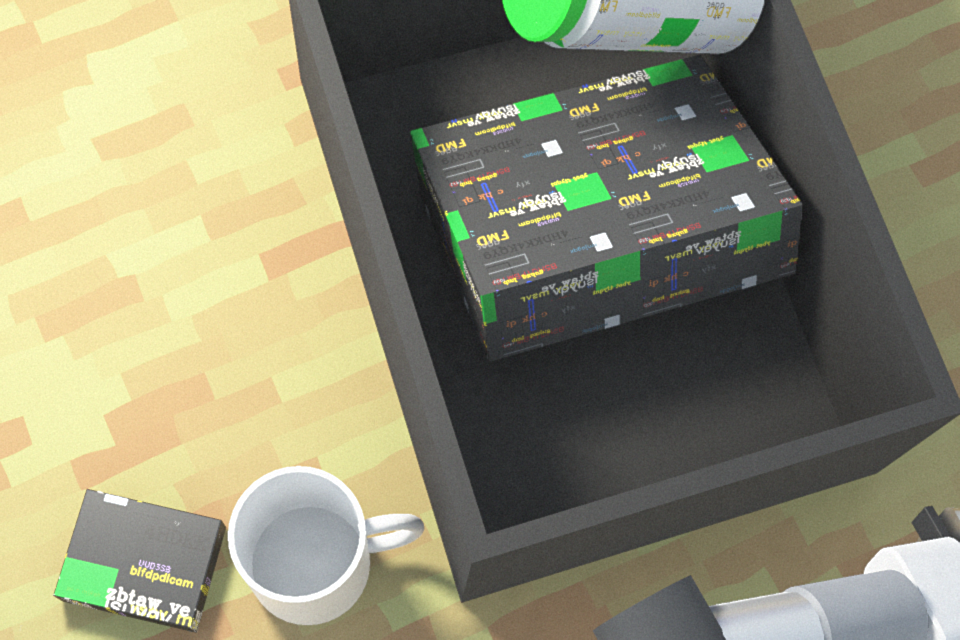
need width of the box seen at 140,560 94 mm
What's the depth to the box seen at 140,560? 954 mm
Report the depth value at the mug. 987 mm
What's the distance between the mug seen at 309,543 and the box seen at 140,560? 110 mm
